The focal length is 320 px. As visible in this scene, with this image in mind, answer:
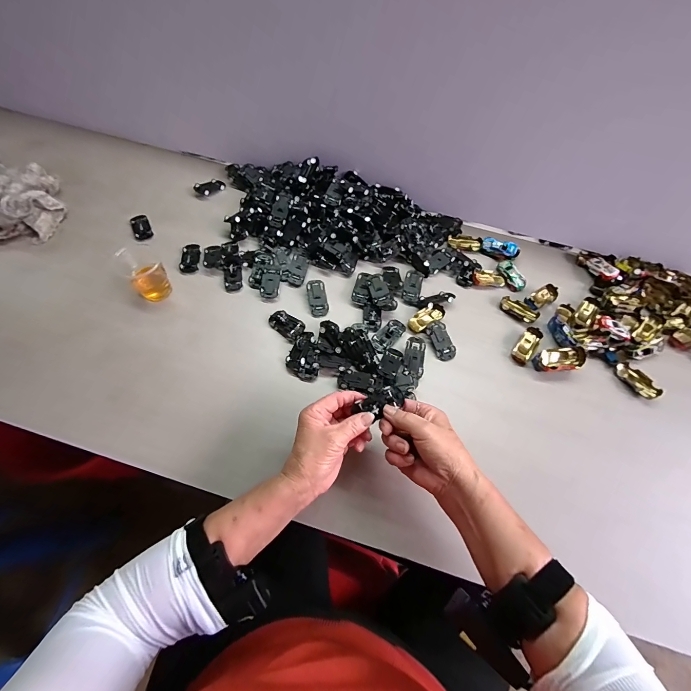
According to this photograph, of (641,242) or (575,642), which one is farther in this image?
(641,242)

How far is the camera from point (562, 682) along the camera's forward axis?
24.4cm

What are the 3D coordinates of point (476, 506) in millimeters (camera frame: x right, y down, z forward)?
(125, 155, 310)

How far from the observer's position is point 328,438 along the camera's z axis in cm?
34.6

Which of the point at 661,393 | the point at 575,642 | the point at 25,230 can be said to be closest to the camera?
the point at 575,642

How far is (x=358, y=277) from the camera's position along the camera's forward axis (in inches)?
22.11

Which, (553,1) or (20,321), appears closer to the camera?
(20,321)

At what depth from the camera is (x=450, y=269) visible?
1.916 ft

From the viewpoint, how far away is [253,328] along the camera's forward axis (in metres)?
0.517

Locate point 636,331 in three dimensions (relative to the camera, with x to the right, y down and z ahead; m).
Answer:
(0.485, -0.023, 0.539)

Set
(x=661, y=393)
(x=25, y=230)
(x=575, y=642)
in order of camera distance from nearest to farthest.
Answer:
(x=575, y=642)
(x=661, y=393)
(x=25, y=230)

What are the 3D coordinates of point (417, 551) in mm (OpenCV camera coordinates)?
(84, 241, 379)

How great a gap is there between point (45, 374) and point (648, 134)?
5.093 ft

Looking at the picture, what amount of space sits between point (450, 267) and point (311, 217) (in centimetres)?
27.0

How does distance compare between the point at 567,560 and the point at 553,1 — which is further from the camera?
the point at 553,1

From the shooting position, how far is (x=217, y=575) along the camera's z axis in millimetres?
313

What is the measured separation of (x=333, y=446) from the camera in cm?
34.4

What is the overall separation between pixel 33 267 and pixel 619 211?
150.4cm

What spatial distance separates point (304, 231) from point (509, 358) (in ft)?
1.335

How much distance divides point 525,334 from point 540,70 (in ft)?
3.464

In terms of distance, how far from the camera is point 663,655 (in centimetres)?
89.2

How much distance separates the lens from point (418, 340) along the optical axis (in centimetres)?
49.8

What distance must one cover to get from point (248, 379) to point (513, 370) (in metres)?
0.417
